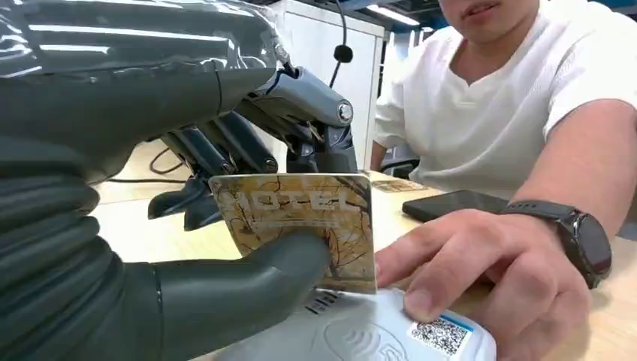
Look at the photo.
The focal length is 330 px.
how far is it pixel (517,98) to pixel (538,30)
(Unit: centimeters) 10.5 cm.
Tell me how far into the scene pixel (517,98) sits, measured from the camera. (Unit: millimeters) 535 mm.
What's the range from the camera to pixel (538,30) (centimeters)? 50.5 cm.
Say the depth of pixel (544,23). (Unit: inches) 19.8 in.
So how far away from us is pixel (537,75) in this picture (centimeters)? 51.1 cm.
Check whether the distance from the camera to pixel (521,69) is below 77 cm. Yes.
